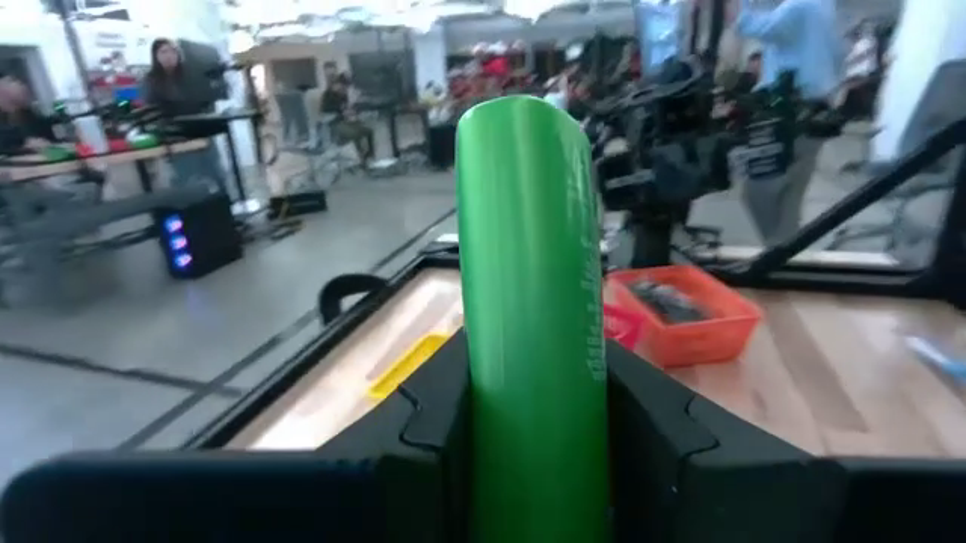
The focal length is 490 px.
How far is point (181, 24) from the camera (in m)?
3.859
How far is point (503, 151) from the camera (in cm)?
8.1
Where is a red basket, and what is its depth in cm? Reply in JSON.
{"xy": [705, 341], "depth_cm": 49.4}
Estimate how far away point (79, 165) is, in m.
2.600
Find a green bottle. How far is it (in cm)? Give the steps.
Pixel: (524, 193)
Edges: (465, 323), (600, 317)
Apparent span = √((600 − 465)² + (323 − 317)²) = 135 px
Real span ≈ 2.2 cm
Depth = focal length × real span / apparent span = 490 × 2.2 / 135 = 8.0 cm
